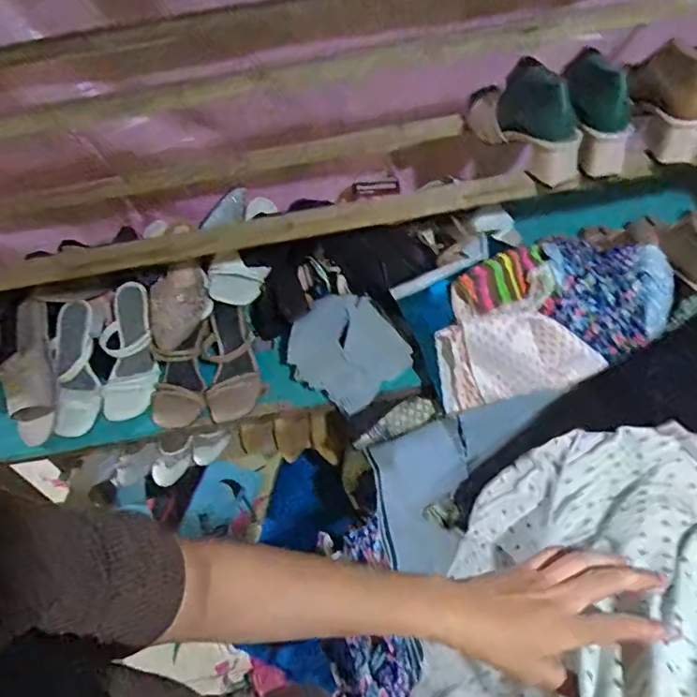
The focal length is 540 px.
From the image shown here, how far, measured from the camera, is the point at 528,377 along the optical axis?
2.516 feet

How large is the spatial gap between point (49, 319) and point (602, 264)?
87.2cm

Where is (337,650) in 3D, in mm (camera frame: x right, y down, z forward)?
(-21, 590, 1049)

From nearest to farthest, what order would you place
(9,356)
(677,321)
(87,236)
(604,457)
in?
(604,457) < (677,321) < (9,356) < (87,236)

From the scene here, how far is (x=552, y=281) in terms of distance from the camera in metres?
0.75

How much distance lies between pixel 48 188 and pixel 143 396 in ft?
1.24

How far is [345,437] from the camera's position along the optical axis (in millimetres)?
1207

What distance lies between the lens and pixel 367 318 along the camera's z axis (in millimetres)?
865

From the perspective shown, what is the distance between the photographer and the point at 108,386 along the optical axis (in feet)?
2.92

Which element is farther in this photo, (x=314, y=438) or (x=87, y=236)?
(x=314, y=438)

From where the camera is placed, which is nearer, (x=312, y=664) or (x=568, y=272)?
(x=568, y=272)

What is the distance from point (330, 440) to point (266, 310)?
1.306 ft

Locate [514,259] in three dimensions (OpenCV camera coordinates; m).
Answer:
(0.229, -0.123, 0.740)

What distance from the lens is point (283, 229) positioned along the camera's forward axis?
73.3cm

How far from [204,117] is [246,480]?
881 millimetres

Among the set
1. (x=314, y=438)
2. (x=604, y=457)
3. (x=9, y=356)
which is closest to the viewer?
(x=604, y=457)

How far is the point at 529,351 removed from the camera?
0.74 metres

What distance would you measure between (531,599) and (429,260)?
1.887 ft

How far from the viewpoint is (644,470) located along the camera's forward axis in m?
0.62

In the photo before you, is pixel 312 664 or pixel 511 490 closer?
pixel 511 490

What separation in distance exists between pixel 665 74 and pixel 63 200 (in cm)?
92.3

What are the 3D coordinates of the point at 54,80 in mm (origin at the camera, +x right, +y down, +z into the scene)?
(-435, -398, 797)

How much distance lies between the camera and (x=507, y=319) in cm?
73.2
